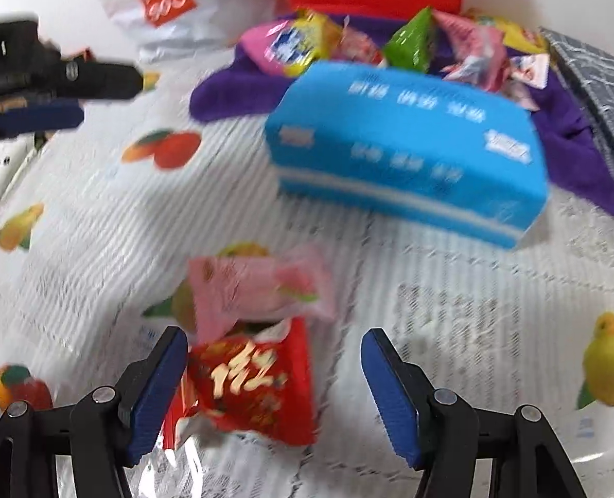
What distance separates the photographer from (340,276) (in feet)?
0.547

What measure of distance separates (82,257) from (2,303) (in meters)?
0.099

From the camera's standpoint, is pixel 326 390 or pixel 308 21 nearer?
pixel 326 390

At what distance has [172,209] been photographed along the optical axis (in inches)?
8.10

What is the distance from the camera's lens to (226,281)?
0.477 feet

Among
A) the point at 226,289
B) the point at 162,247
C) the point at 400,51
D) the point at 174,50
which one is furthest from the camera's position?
the point at 174,50

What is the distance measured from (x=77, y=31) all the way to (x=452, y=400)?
0.927m

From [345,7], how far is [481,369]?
0.409 meters

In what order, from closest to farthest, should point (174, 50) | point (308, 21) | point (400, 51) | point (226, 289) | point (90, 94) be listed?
point (90, 94)
point (226, 289)
point (308, 21)
point (400, 51)
point (174, 50)

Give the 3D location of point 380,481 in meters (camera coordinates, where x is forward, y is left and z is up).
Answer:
(0.108, -0.035, -0.100)

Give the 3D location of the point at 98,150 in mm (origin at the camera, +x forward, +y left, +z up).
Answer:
(265, 213, 104)

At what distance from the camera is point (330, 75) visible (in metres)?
0.172

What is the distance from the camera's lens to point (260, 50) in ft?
0.772

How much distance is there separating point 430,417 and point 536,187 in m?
0.121

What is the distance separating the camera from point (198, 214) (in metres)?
0.199

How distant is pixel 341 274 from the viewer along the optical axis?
16.8 centimetres

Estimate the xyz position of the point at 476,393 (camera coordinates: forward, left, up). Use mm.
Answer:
(124, -82, -68)

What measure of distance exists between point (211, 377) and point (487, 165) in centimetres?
15.2

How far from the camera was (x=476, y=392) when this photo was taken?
0.124 m

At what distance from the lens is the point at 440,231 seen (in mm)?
177

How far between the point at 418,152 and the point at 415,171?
0.45 inches

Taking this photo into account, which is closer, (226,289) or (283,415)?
(283,415)

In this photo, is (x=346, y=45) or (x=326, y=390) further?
(x=346, y=45)
